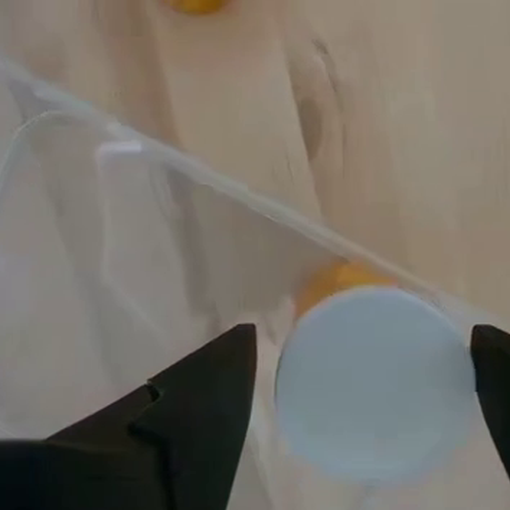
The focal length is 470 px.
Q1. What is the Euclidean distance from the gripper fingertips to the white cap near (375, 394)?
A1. Approximately 0.5 in.

